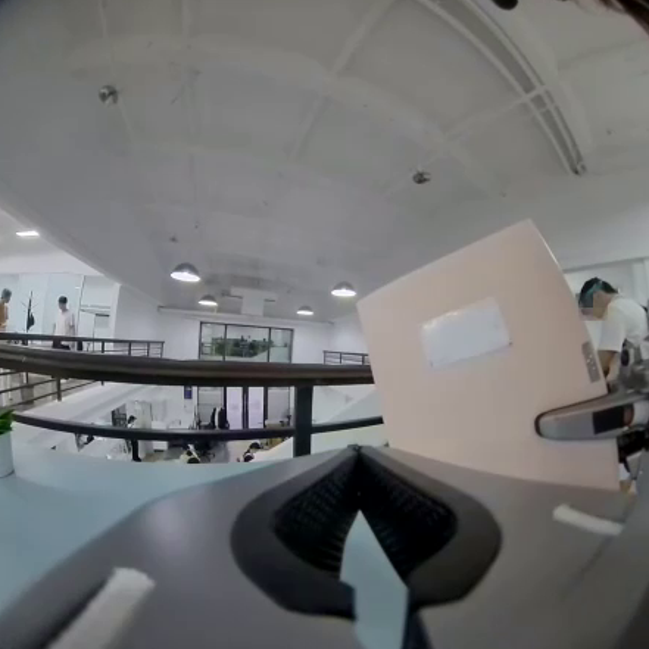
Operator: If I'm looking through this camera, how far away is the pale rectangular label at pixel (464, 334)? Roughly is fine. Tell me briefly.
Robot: About 23 cm from the camera.
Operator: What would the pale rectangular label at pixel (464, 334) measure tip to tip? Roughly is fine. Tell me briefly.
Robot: around 9 cm
